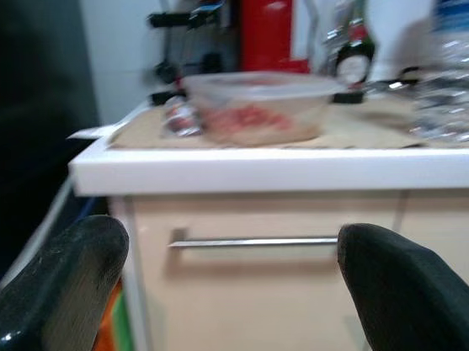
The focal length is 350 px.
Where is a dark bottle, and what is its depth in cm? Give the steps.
Pixel: (355, 55)
Opposite edges: (346, 41), (375, 49)
Apparent size = sqrt((375 - 346)^2 + (49 - 41)^2) = 30 px
True size ≈ 6.4 cm
Depth = focal length * true size / apparent size = 350 * 6.4 / 30 = 74.7 cm
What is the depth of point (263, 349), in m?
0.471
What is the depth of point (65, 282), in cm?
6.4
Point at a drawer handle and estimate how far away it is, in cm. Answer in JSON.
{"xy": [179, 240], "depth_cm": 37.6}
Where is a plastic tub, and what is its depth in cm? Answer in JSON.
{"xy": [254, 109], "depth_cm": 32.9}
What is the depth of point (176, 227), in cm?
38.2
